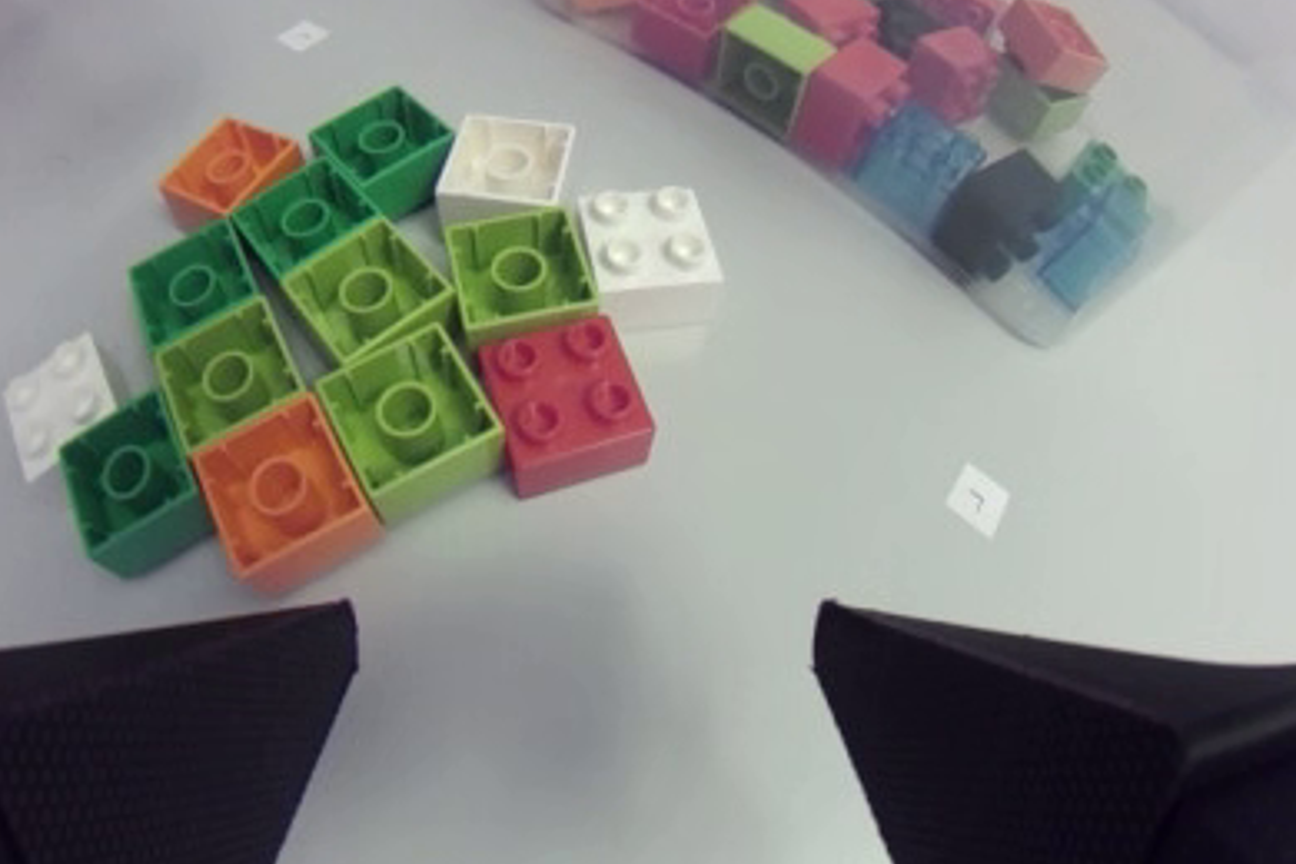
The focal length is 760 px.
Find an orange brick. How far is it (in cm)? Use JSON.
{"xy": [297, 520], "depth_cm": 14.8}
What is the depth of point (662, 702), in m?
0.155
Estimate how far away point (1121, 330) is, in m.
0.210
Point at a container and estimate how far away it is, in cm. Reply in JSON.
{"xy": [1041, 48], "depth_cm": 13.3}
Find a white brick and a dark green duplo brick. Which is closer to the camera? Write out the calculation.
White brick: at (643, 227), depth ≈ 18.6 cm
Dark green duplo brick: at (141, 516), depth ≈ 15.0 cm
Depths: 15.0 < 18.6
Closer to the camera: dark green duplo brick
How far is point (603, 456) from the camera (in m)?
0.167
